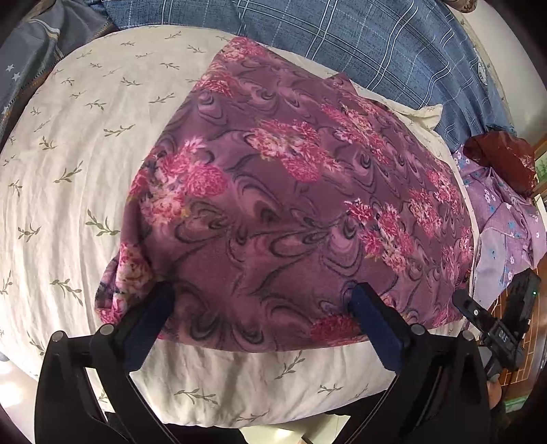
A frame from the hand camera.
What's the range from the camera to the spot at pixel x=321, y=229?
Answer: 13 centimetres
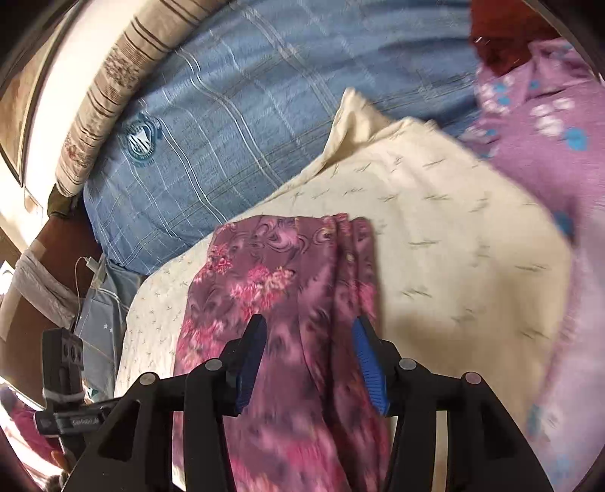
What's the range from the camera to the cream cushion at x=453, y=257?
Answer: 16 centimetres
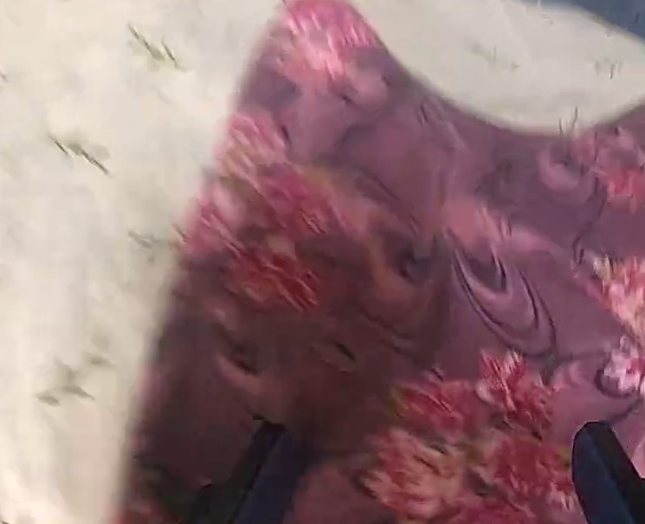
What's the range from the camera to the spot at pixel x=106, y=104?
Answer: 21 centimetres
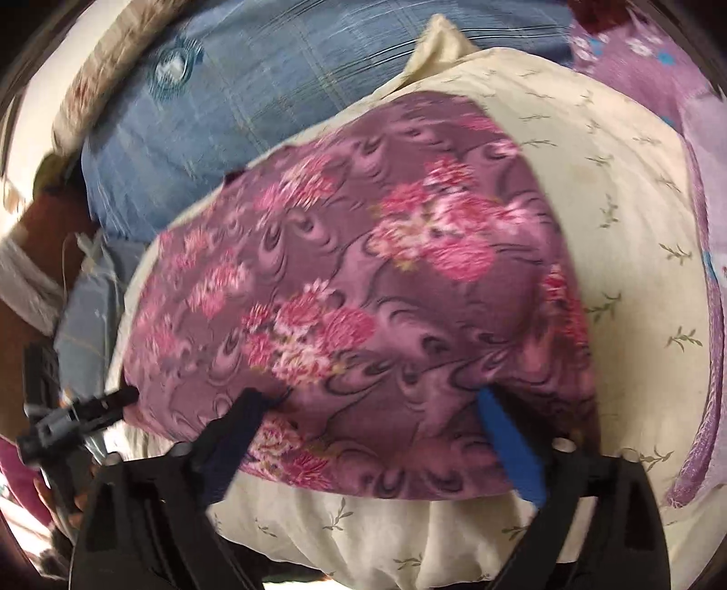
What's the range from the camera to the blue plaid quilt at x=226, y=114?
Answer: 35 centimetres
